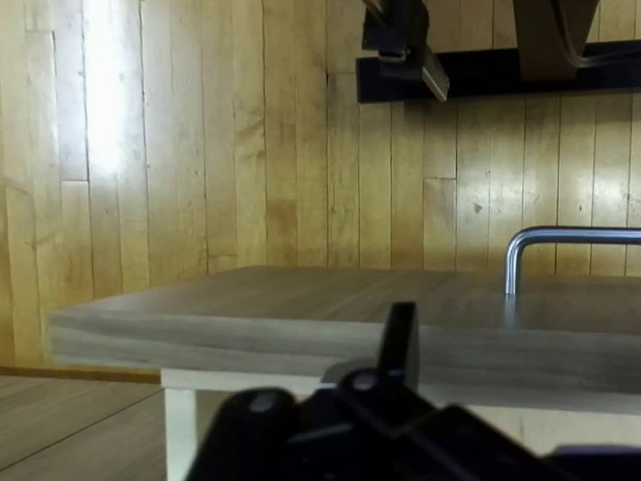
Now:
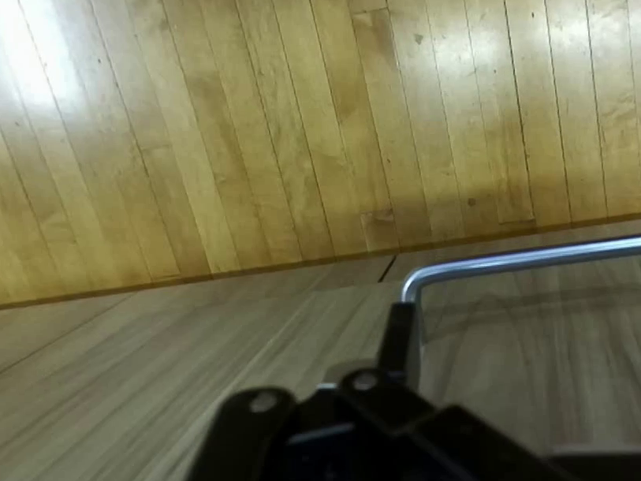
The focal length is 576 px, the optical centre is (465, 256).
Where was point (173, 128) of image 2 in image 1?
[243, 241]
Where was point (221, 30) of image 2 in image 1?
[308, 169]
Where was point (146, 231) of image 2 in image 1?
hidden
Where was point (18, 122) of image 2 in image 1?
[108, 210]
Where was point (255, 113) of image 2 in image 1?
[319, 242]
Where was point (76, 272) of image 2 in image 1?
hidden
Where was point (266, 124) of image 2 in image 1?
[326, 254]
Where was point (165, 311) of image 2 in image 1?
hidden
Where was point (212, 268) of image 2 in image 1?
hidden
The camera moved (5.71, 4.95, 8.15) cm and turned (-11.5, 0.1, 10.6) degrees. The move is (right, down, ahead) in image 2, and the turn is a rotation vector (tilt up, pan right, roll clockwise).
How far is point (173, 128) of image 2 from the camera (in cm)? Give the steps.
Same point in image 1: (243, 241)
Lens distortion: small
Corrected for the turn = (243, 241) rotated by (11.5, -0.1, -10.6) degrees = (228, 166)
Disparity in x = 228 - 173 = 55 px
Pixels from centre = 228 - 465 = -237 px
Depth = (focal length × move right - pixels from centre × move ahead) / disparity = (576 × 5.71 - (-237) × 8.15) / 55 = (3288.96 - (-1931.55)) / 55 = 5220.51 / 55 = 94.9 cm
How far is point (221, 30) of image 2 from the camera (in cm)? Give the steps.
Same point in image 1: (308, 169)
Lens distortion: small
Corrected for the turn = (308, 169) rotated by (11.5, -0.1, -10.6) degrees = (275, 79)
Disparity in x = 275 - 221 = 54 px
Pixels from centre = 275 - 465 = -190 px
Depth = (focal length × move right - pixels from centre × move ahead) / disparity = (576 × 5.71 - (-190) × 8.15) / 54 = (3288.96 - (-1548.5)) / 54 = 4837.46 / 54 = 89.6 cm
